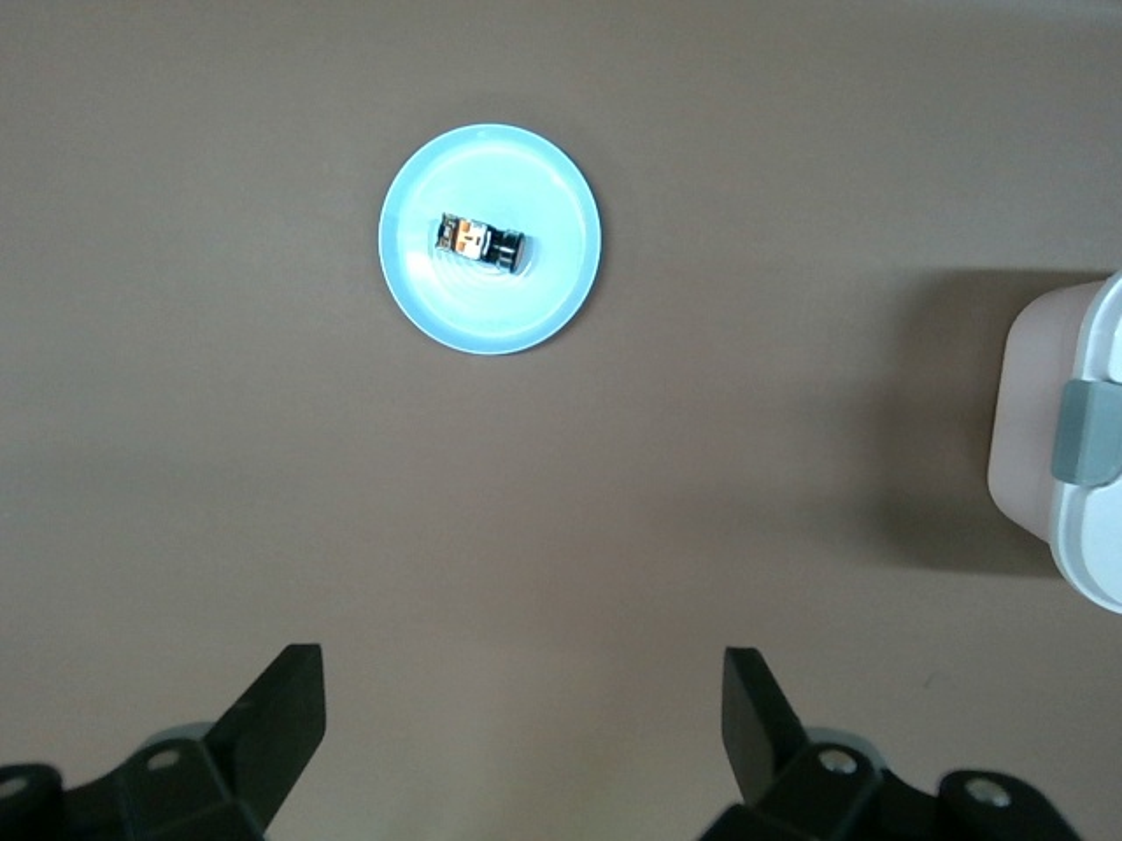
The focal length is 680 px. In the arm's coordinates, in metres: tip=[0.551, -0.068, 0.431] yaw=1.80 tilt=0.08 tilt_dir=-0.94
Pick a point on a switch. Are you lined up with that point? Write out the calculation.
Switch: at (482, 246)
Spot straight below the gripper: (592, 439)
Offset right in the image ≈ -0.081 m
Offset up in the image ≈ 0.162 m
Image right, in the arm's axes = (cos(yaw), sin(yaw)) = (cos(1.80), sin(1.80)) = (-0.227, 0.974)
Image up, in the arm's axes = (-sin(yaw), cos(yaw)) = (-0.974, -0.227)
Move = offset right * image right + offset up * image up = -0.081 * (-0.227, 0.974) + 0.162 * (-0.974, -0.227) = (-0.139, -0.116) m
New position = tip + move = (0.551, -0.068) + (-0.139, -0.116) = (0.412, -0.184) m
Distance to move = sqrt((-0.139)^2 + (-0.116)^2) = 0.181 m
Lined up (within 0.02 m)? 0.181 >= 0.02, so no
